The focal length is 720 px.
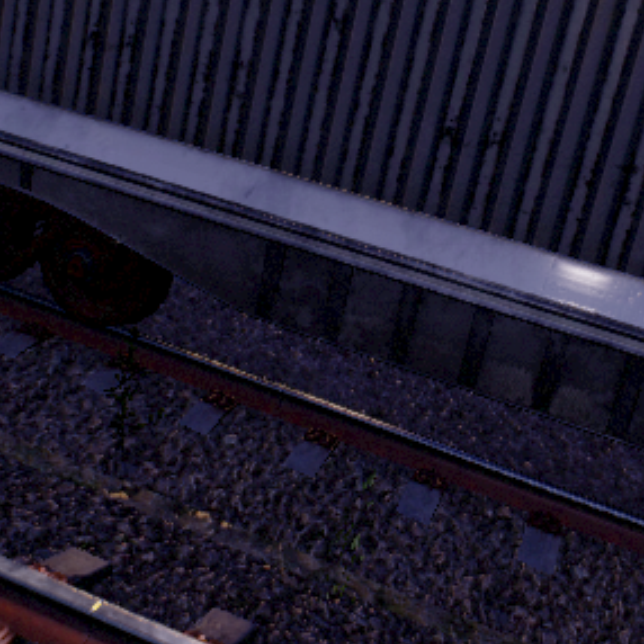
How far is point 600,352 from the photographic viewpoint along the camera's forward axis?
4029 millimetres

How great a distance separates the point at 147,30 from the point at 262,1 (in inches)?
34.0

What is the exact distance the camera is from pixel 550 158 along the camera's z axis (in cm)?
392

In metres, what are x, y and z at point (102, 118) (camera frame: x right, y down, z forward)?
(-1.45, -1.41, 5.09)

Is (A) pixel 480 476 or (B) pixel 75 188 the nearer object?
(A) pixel 480 476

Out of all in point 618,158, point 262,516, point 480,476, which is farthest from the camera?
point 480,476

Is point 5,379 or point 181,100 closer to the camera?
point 181,100

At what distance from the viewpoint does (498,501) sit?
477 cm

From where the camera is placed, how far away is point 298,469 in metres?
4.86

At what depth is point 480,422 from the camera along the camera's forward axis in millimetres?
5760

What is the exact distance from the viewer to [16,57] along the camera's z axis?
17.1 feet

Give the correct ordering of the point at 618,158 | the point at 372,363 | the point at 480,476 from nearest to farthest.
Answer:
the point at 618,158 < the point at 480,476 < the point at 372,363

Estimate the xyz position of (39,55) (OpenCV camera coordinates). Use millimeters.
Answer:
(-1895, -1857, 5160)

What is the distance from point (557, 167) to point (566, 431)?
2694 mm

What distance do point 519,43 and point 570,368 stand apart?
6.27 feet

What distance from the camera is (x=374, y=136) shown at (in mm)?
4334

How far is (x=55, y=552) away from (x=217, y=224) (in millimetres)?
1915

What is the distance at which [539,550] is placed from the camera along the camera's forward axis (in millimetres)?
4403

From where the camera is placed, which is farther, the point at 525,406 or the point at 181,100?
the point at 181,100

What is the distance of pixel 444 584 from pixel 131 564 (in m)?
1.62

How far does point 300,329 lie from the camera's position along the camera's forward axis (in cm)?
479

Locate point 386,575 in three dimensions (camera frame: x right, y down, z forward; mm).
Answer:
(392, 1351, 4212)

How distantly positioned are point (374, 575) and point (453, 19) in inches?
124
